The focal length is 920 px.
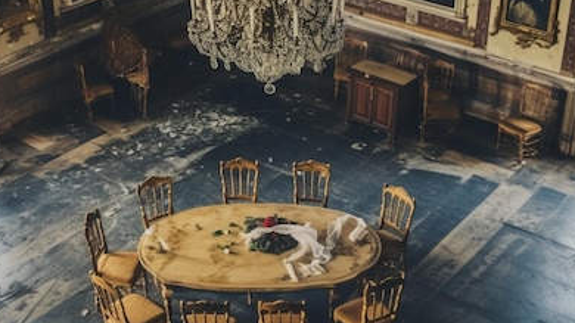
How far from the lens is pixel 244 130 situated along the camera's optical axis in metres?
11.9

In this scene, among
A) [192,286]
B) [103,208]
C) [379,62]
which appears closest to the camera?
[192,286]

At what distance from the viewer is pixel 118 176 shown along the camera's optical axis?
35.5 feet

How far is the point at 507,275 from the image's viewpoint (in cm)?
917

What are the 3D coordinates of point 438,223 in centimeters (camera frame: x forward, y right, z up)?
(999, 164, -67)

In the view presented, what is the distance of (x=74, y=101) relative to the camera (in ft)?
41.0

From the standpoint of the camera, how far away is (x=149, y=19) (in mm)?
13298

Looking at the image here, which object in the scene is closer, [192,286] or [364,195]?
[192,286]

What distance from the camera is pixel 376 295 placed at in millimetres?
8361

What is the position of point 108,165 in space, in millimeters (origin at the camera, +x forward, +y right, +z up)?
(11037, -2158, -53)

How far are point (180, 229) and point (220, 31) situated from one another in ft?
6.50

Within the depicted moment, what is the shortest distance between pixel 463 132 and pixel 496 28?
1403 millimetres

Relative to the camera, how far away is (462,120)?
12077mm

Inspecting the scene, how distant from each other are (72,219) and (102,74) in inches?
125

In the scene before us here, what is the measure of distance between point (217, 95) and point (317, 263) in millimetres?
5244

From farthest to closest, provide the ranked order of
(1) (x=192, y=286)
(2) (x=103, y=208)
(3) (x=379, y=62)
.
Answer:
(3) (x=379, y=62) > (2) (x=103, y=208) > (1) (x=192, y=286)

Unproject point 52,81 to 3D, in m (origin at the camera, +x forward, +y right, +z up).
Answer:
(12.19, -3.12, 1.06)

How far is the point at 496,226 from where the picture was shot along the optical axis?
9.95m

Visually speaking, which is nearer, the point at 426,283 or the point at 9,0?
the point at 426,283

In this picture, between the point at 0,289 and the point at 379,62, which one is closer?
the point at 0,289

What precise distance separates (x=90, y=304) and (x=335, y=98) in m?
5.23

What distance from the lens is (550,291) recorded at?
894 centimetres

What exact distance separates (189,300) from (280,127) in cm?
382
